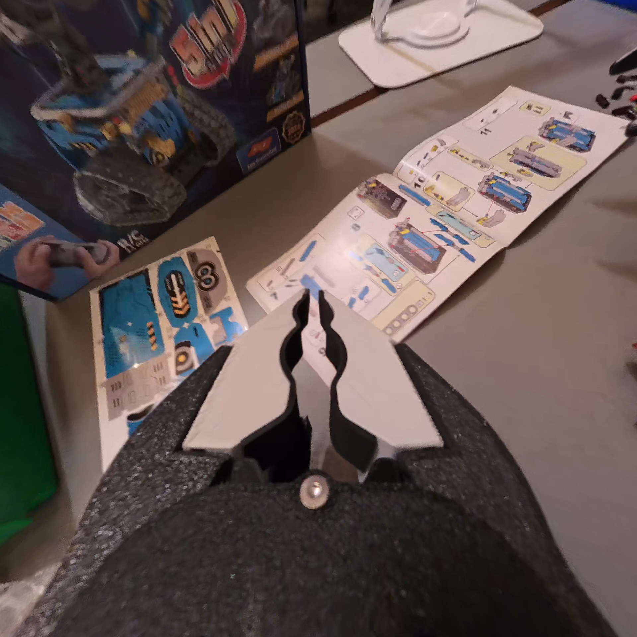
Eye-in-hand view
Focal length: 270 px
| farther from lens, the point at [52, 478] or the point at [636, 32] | the point at [636, 32] |
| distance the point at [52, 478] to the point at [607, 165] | 20.2 in |
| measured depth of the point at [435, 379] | 3.2 in |
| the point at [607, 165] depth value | 9.4 in |
